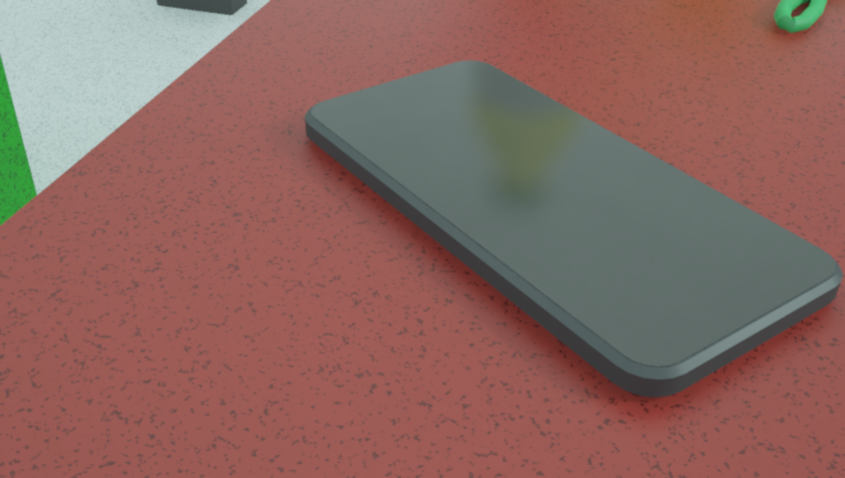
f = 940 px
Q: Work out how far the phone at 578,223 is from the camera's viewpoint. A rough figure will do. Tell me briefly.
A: The camera is 23 cm from the phone at 578,223.
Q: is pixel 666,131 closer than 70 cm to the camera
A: Yes
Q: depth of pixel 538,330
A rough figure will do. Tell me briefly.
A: 21 cm, roughly.
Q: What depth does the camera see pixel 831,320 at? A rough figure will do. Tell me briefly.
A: 22 cm or so.
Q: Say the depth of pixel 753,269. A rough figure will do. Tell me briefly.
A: Looks like 22 cm.
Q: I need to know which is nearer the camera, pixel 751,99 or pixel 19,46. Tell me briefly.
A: It looks like pixel 751,99 is nearer.
